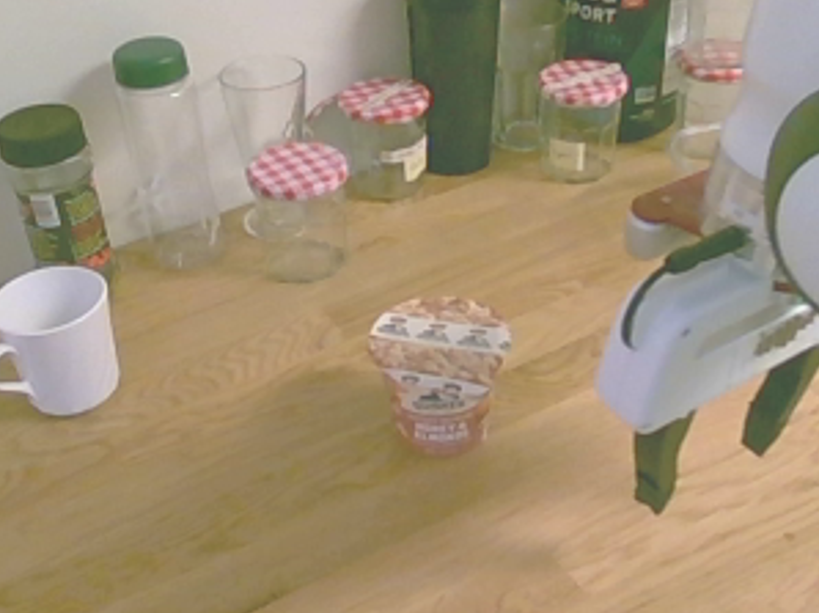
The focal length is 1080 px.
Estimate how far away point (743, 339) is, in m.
0.54
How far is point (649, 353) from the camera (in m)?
0.50
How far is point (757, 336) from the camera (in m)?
0.54
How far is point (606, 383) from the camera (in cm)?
53.1
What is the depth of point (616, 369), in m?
0.52
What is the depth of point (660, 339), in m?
0.49
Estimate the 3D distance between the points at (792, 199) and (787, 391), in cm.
27.8
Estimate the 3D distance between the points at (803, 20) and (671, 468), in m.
0.25
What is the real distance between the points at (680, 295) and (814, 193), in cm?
13.6
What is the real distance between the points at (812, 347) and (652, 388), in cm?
14.5
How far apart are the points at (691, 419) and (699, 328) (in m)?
0.08
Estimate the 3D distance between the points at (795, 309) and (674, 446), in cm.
9.5
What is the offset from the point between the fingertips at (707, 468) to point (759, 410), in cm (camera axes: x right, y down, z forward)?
3.2, -3.4, 0.4
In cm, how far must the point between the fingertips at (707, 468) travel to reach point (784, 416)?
5.4
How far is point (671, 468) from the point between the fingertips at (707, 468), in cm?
6.4
